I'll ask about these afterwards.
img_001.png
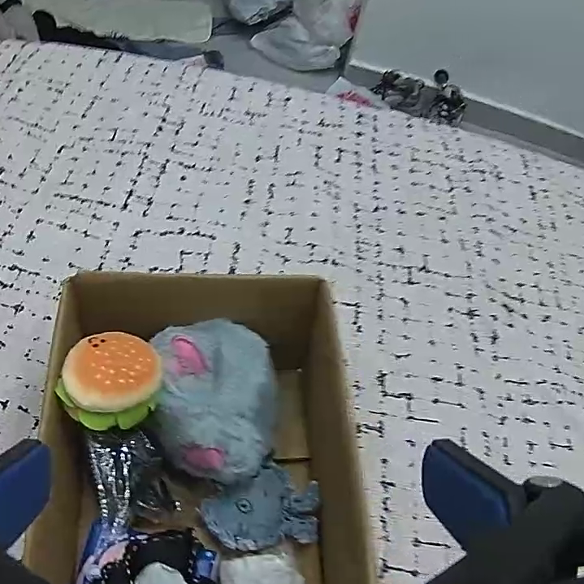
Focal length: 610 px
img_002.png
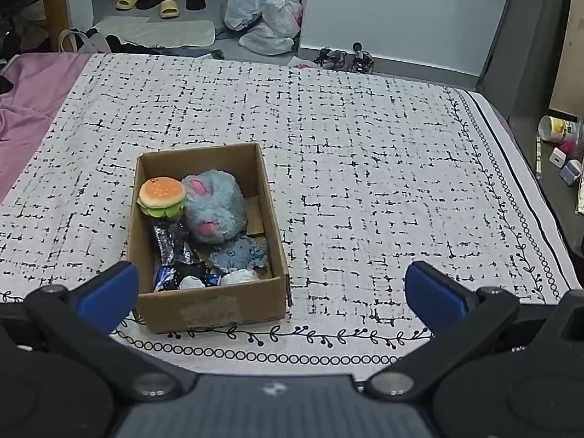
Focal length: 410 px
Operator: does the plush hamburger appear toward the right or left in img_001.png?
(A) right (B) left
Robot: B
